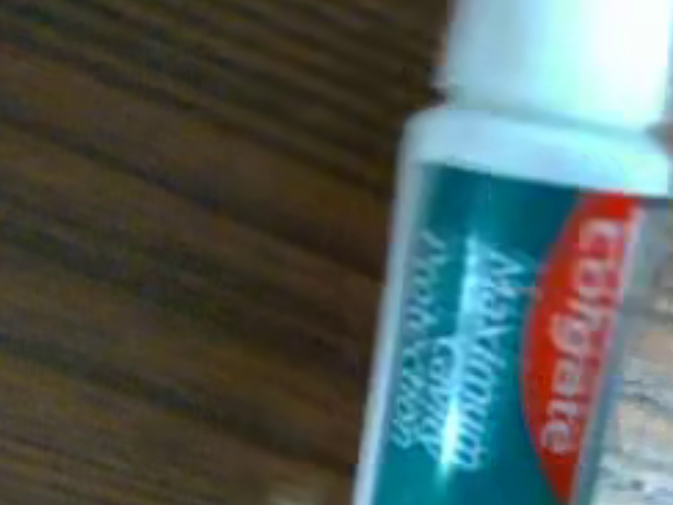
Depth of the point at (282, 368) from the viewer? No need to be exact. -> 0.09 metres
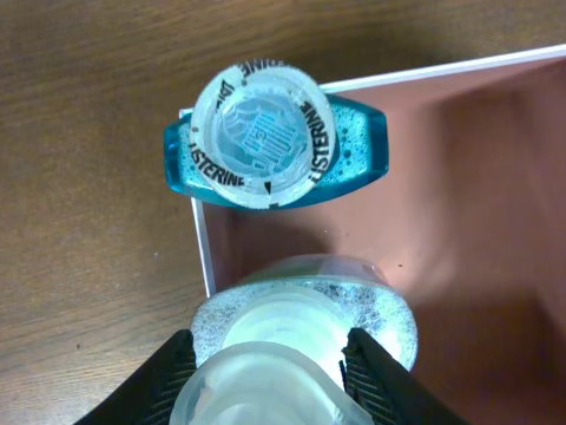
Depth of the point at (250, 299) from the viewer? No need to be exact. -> 0.12 metres
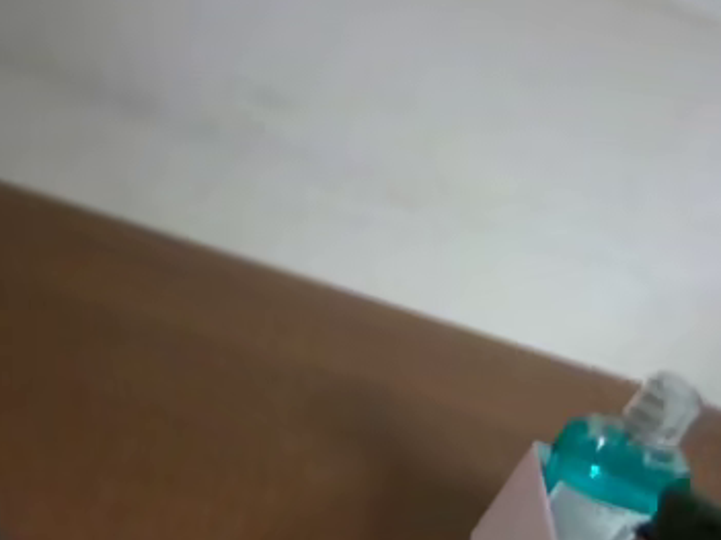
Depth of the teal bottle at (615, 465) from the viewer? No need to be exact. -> 0.37 metres
